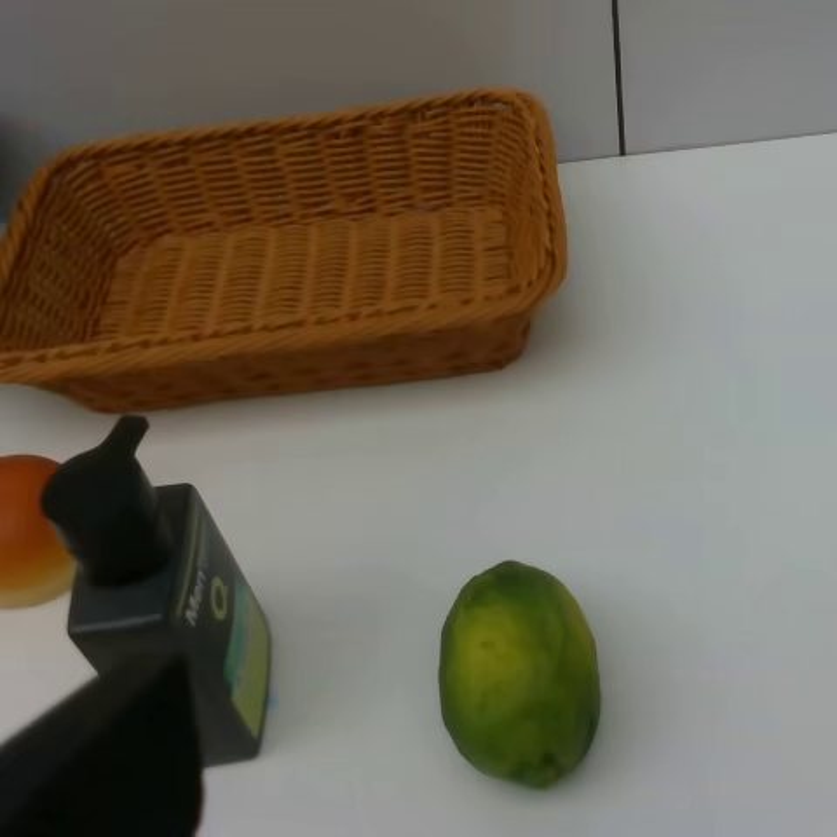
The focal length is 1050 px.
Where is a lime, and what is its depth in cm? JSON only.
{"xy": [518, 670], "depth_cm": 35.6}
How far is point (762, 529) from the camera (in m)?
0.461
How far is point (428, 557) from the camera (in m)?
0.469
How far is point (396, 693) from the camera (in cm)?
42.4
